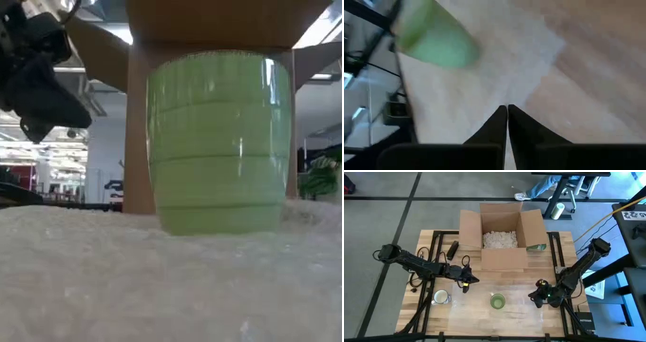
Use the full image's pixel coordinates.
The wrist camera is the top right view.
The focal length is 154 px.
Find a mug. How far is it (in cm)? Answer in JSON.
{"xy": [436, 40], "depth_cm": 20.2}
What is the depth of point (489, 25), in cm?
28.6
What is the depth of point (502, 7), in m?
0.279
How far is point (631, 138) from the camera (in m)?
0.141
